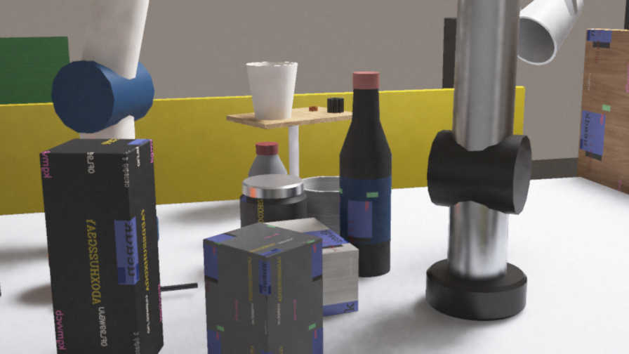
Q1. Tell me if pixel (90, 199) is beyond 1200 mm from the camera.
A1. No

Q2. which one closer to camera, the box seen at (103, 246) or the bottle seen at (366, 180)?
A2. box

Q3. Range to the cup seen at (272, 89) in mm?
A3. 1097

Q4. Tell which is farther away: pixel (551, 191) or pixel (346, 173).
A4. pixel (551, 191)

Q5. What's the range from the camera to pixel (295, 300) in mm?
A5. 611

